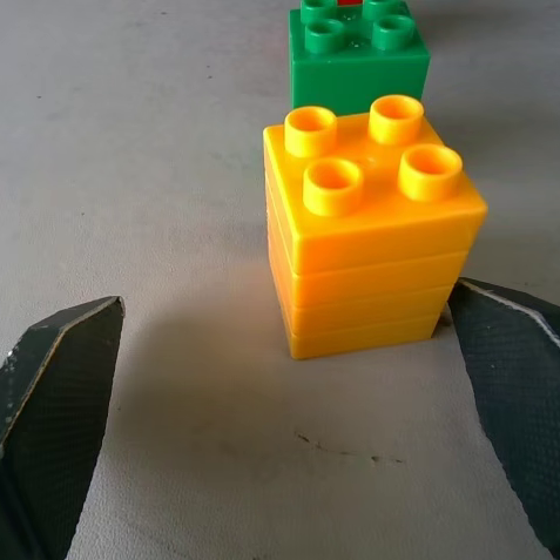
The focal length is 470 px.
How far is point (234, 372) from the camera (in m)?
0.100
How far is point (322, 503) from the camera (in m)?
0.083
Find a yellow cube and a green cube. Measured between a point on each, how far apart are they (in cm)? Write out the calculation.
Yellow cube: at (368, 229), depth ≈ 7.5 cm
Green cube: at (358, 59), depth ≈ 10.9 cm
Offset in the image plane ≈ 4.5 cm
Depth offset = 10.9 - 7.5 = 3.4 cm
Straight-line distance = sqrt(offset in the image plane^2 + depth offset^2) = sqrt(4.5^2 + 3.4^2) = 5.6 cm
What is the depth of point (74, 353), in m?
0.073
